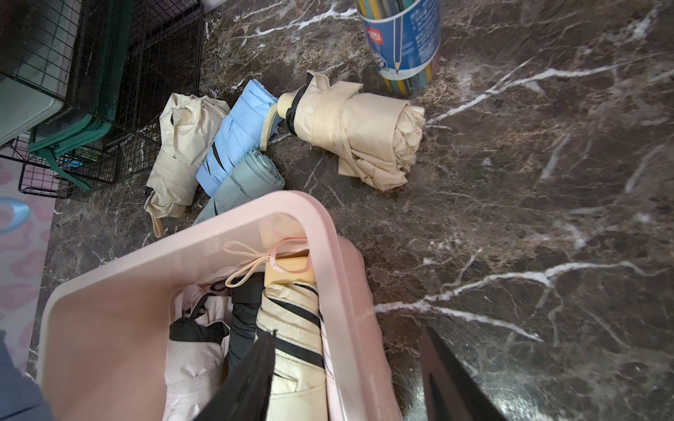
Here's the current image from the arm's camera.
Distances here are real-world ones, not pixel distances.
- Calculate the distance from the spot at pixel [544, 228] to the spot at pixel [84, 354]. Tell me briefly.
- Best guess: 43.4cm.
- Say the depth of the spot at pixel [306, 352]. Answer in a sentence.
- The depth is 19.3cm.
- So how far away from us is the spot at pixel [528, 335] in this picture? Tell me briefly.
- Estimated at 19.6cm.
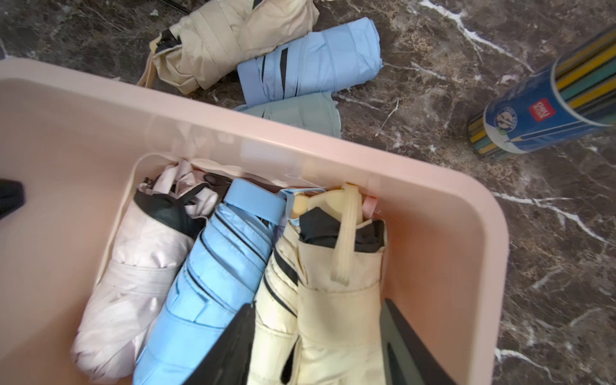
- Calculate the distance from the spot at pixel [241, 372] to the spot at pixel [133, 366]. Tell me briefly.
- Best guess: 14.5cm.
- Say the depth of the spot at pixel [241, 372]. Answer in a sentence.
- The depth is 8.2cm.
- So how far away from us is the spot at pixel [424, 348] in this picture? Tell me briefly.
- Estimated at 6.9cm.
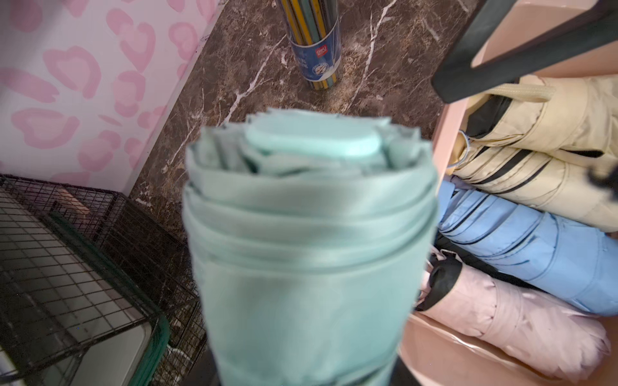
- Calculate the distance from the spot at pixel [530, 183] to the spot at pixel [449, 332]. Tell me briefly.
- Best guess: 16.2cm.
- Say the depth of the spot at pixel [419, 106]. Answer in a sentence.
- The depth is 31.3cm.
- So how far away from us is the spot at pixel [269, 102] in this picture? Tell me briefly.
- Estimated at 37.0cm.
